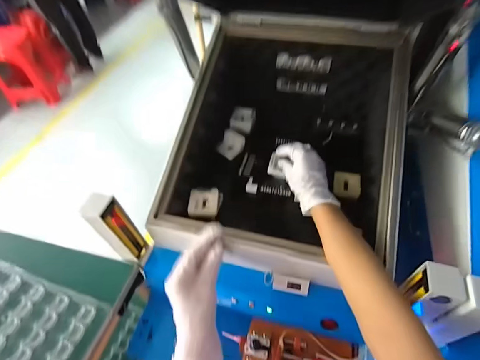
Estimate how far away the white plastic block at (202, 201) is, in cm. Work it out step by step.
Edges: (187, 203), (221, 203)
Physical size ≈ 6.0 cm
Size in pixels = 221 - 187 = 34 px
Focal length ≈ 280 px
Distance from the camera = focal length · physical size / size in pixels = 280 · 6.0 / 34 = 49.4 cm
